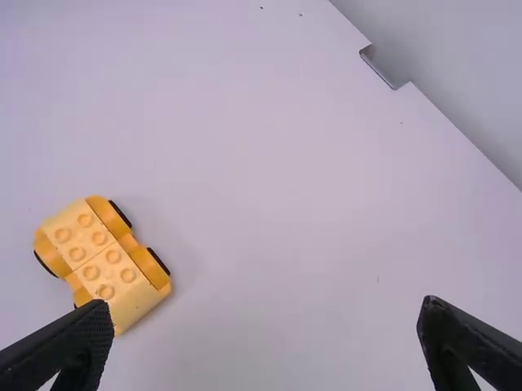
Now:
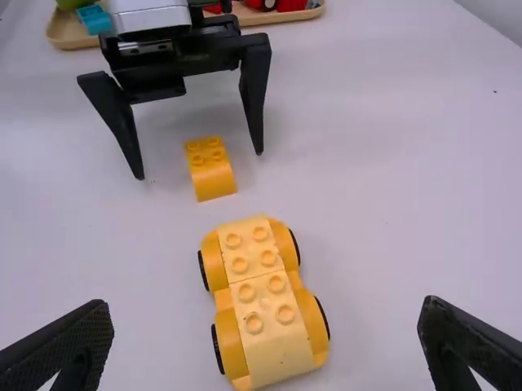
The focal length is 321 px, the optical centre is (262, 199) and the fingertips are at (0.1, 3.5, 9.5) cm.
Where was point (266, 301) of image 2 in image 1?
[109, 271]
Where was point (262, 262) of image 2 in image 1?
[95, 243]
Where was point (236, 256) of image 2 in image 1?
[70, 247]
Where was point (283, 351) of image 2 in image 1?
[135, 299]
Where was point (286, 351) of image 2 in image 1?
[137, 298]
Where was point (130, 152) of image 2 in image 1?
out of view
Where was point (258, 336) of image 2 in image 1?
[112, 299]
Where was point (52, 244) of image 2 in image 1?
out of view
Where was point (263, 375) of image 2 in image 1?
[126, 321]
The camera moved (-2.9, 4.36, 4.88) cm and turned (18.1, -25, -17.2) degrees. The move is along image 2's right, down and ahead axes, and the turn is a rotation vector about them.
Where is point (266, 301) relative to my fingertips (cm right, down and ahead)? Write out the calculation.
In image 1: (109, 271)
Lens distortion: small
Corrected for the turn = (109, 271) rotated by (-18.1, 25, 17.2) degrees = (222, 343)
Parallax in x = 222 − 266 = -44 px
Pixels from centre = 222 − 262 = -40 px
Depth = (focal length × move right − pixels from centre × move ahead) ÷ parallax = (321 × (-2.9) − (-40) × 4.88) ÷ (-44) = (-930.9 − (-195.2)) ÷ (-44) = -735.7 ÷ (-44) = 16.7 cm
Right of the camera = (x − centre x) × depth ÷ focal length = (266 − 262) × 16.7 ÷ 321 = 0.2 cm
Down from the camera = (y − centre y) × depth ÷ focal length = (301 − 199) × 16.7 ÷ 321 = 5.3 cm
Offset = (right, down, depth) − fingertips = (0.2, 5.3, 16.7) − (0.1, 3.5, 9.5) = (0.1, 1.8, 7.2) cm
Between the fingers? no
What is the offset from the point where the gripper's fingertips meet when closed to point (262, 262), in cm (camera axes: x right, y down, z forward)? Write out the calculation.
In image 1: (95, 243)
Lens distortion: small
Corrected for the turn = (95, 243) rotated by (-18.1, 25, 17.2) degrees = (222, 311)
Parallax in y = 311 − 262 = 49 px
Pixels from centre = 311 − 199 = 112 px
Depth = (focal length × move down − pixels from centre × move ahead) ÷ parallax = (321 × 4.36 − 112 × 4.88) ÷ 49 = (1399.56 − 546.56) ÷ 49 = 853 ÷ 49 = 17.4 cm
Right of the camera = (x − centre x) × depth ÷ focal length = (262 − 262) × 17.4 ÷ 321 = 0.0 cm
Down from the camera = (y − centre y) × depth ÷ focal length = (262 − 199) × 17.4 ÷ 321 = 3.4 cm
Offset = (right, down, depth) − fingertips = (0.0, 3.4, 17.4) − (0.1, 3.5, 9.5) = (-0.1, -0.1, 7.9) cm
Between the fingers? no
